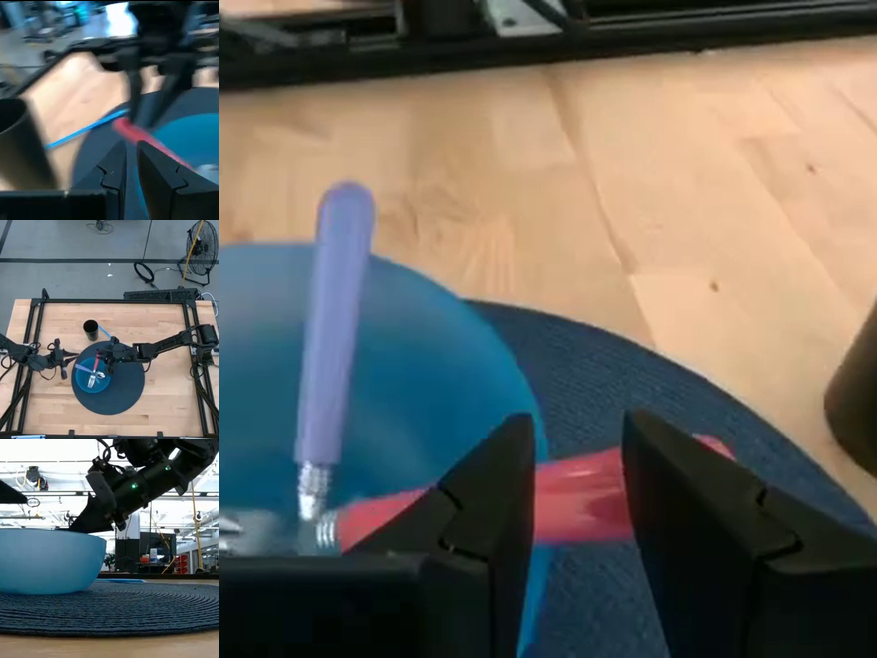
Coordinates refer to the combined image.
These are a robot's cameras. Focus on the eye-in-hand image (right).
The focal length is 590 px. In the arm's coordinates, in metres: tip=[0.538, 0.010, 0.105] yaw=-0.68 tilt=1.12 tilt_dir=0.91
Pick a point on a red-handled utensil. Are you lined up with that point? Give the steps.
Red-handled utensil: pixel (576, 497)
Going straight down, the gripper lands at: (575, 463)
Gap right in the image ≈ -0.001 m
Gap up in the image ≈ -0.007 m
Image right, in the arm's axes = (cos(yaw), sin(yaw)) = (cos(-0.68), sin(-0.68)) = (0.778, -0.629)
Image up, in the arm's axes = (-sin(yaw), cos(yaw)) = (0.629, 0.778)
Move = gap right · image right + gap up · image up = -0.001 · (0.778, -0.629) + (-0.007) · (0.629, 0.778) = (-0.005, -0.005) m
New position = tip + move = (0.538, 0.010) + (-0.005, -0.005) = (0.533, 0.005) m
Distance to move = √((-0.005)² + (-0.005)²) = 0.007 m
Lined up (within 0.02 m)? 0.007 < 0.02, so yes
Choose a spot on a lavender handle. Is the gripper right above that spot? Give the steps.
Lavender handle: pixel (329, 347)
Going straight down, the gripper lands at: (575, 463)
Gap right in the image ≈ -0.066 m
Gap up in the image ≈ 0.052 m
Image right, in the arm's axes = (cos(yaw), sin(yaw)) = (cos(-0.68), sin(-0.68)) = (0.778, -0.629)
Image up, in the arm's axes = (-sin(yaw), cos(yaw)) = (0.629, 0.778)
Move = gap right · image right + gap up · image up = -0.066 · (0.778, -0.629) + 0.052 · (0.629, 0.778) = (-0.019, 0.082) m
New position = tip + move = (0.538, 0.010) + (-0.019, 0.082) = (0.519, 0.092) m
Distance to move = √((-0.019)² + 0.082²) = 0.084 m
Lined up (within 0.02 m)? 0.084 ≥ 0.02, so no
